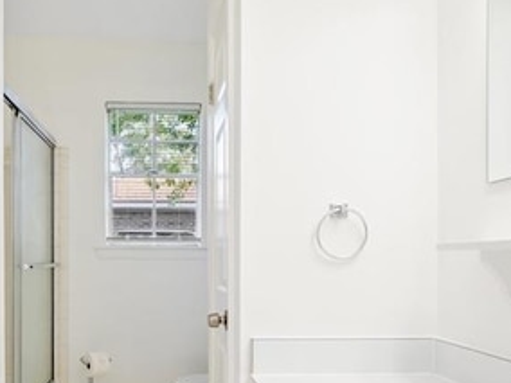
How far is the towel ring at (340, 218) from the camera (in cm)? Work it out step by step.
Endpoints: (341, 203), (341, 263)
Physical size ≈ 17.1 cm
Apparent size = 263 - 203 = 60 px
Focal length ≈ 540 px
Depth = focal length × physical size / apparent size = 540 × 17.1 / 60 = 153.9 cm
